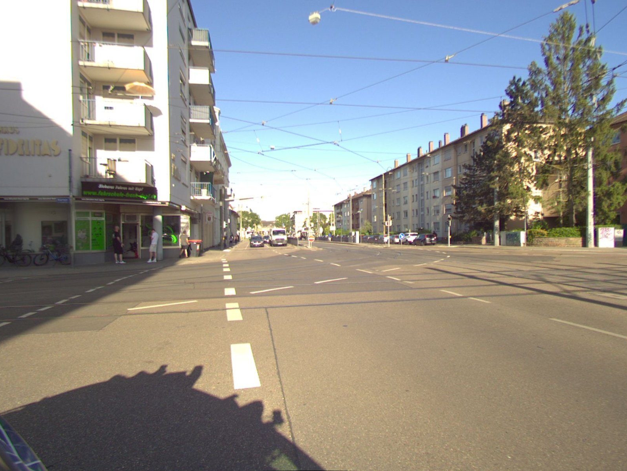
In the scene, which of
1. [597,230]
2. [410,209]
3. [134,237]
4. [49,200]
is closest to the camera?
[49,200]

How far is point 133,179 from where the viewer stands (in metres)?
19.4

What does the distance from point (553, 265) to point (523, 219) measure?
3782cm

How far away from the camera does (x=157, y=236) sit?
22.1 meters

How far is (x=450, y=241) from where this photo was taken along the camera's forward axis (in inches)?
1987

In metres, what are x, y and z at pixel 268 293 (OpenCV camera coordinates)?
(-1.06, 1.32, 9.18)

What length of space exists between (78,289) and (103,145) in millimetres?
13469

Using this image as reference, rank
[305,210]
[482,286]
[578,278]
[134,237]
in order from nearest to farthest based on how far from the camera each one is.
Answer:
[482,286] < [578,278] < [134,237] < [305,210]

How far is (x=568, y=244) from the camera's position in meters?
33.6

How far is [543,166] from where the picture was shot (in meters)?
40.0

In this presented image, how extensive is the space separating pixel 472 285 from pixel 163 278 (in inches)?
362

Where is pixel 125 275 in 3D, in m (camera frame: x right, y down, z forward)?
(-6.78, 1.39, 14.06)

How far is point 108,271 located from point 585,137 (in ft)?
120

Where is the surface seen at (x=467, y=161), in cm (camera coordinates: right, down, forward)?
(2204, -1026, 5595)

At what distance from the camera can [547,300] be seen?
750cm

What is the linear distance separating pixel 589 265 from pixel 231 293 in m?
13.1

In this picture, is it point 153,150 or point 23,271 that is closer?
point 23,271

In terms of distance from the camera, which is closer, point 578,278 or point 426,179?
point 578,278

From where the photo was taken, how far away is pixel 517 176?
3940 cm

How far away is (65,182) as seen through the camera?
18.0 metres

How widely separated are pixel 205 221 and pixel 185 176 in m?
10.5

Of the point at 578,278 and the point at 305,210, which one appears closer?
the point at 578,278

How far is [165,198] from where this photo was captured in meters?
21.5
